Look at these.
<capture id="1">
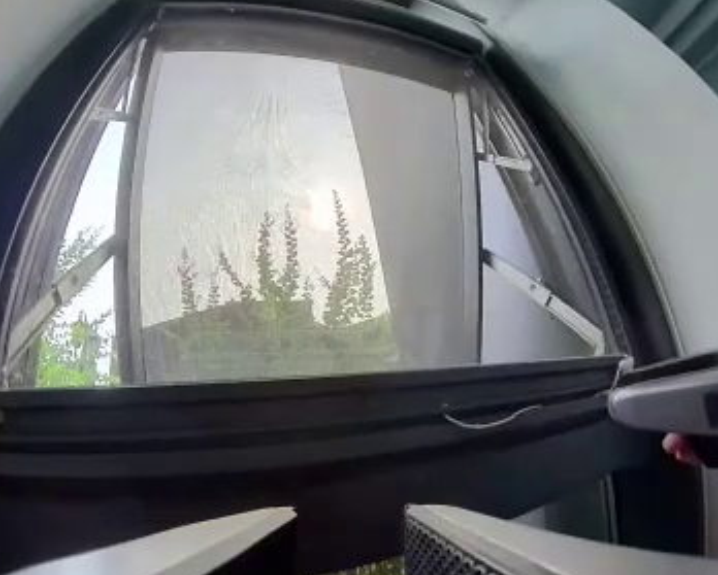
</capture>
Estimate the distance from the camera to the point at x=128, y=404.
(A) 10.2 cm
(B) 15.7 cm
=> (B) 15.7 cm
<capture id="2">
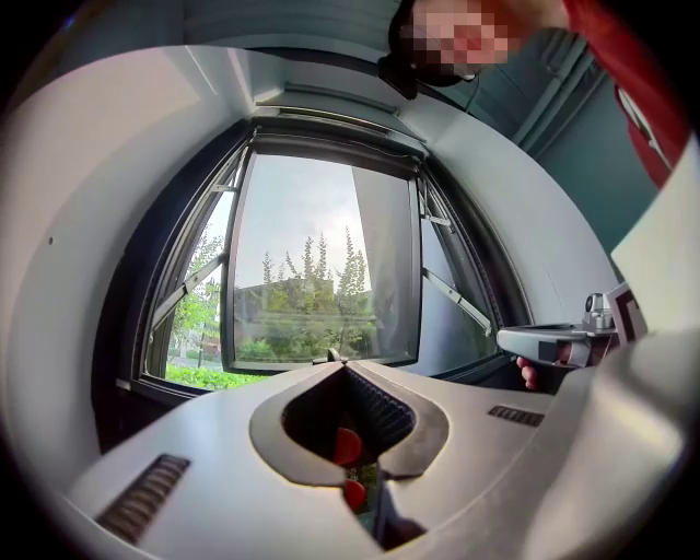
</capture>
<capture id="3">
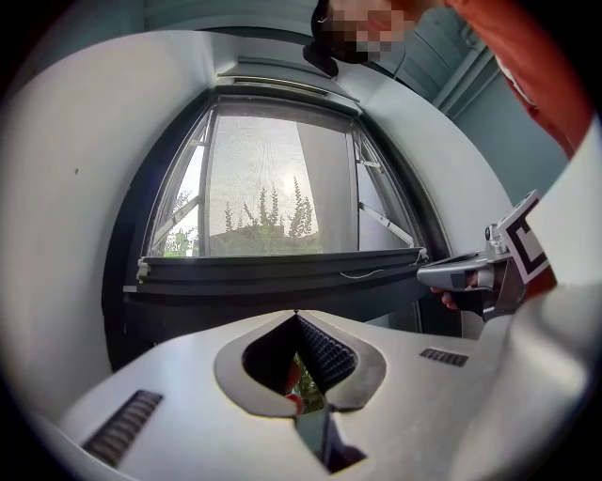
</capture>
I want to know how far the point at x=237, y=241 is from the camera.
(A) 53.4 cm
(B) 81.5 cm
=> (A) 53.4 cm
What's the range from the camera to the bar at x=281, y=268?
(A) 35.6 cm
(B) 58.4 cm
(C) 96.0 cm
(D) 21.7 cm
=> (D) 21.7 cm
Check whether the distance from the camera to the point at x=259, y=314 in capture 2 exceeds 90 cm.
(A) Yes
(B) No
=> (B) No
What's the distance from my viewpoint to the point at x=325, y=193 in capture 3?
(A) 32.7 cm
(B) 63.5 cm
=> (B) 63.5 cm
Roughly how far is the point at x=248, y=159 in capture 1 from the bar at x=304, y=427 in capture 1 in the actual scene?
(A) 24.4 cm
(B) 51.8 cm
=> (B) 51.8 cm
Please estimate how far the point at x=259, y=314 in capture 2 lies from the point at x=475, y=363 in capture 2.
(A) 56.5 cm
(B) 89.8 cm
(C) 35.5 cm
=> (A) 56.5 cm
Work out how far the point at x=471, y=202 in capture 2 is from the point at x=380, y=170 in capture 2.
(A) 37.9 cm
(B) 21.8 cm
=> (A) 37.9 cm
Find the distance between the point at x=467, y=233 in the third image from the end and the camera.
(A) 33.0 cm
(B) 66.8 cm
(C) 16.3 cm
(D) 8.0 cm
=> (B) 66.8 cm
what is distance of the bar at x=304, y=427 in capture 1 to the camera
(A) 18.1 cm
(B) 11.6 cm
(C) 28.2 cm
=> (A) 18.1 cm
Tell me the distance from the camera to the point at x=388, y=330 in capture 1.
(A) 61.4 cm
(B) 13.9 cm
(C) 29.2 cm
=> (A) 61.4 cm
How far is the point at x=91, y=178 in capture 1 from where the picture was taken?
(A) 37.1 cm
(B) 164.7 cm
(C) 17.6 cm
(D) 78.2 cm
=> (A) 37.1 cm
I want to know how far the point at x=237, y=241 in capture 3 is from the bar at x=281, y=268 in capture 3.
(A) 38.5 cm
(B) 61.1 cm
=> (A) 38.5 cm
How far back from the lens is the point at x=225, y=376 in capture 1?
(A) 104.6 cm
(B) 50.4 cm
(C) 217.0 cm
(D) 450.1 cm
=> (B) 50.4 cm
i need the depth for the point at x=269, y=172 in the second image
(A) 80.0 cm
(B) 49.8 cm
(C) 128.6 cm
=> (B) 49.8 cm
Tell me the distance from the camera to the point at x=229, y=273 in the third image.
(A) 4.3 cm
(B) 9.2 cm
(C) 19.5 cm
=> (C) 19.5 cm
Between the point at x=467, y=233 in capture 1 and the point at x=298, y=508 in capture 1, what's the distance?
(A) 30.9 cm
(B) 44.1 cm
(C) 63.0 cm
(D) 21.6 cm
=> (C) 63.0 cm
